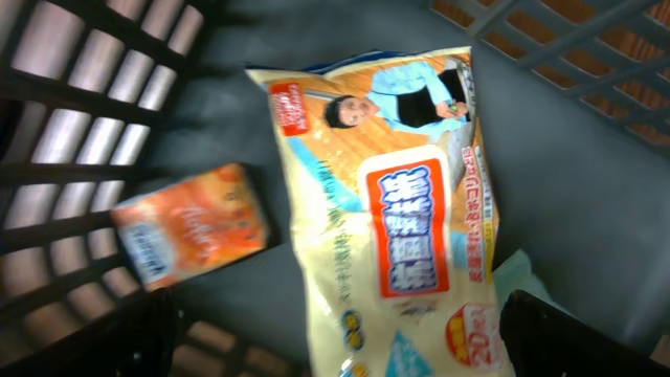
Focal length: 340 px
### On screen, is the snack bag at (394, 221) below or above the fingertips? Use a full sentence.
The snack bag at (394, 221) appears above the fingertips in the image.

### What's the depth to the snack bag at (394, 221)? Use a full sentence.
Looking through the camera, the snack bag at (394, 221) is about 18.7 cm away.

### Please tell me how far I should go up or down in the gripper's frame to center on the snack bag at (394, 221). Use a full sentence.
The TCP, moving up or down in the gripper frame to center on the snack bag at (394, 221), needs to go 2.6 cm down.

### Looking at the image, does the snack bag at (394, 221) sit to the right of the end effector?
yes

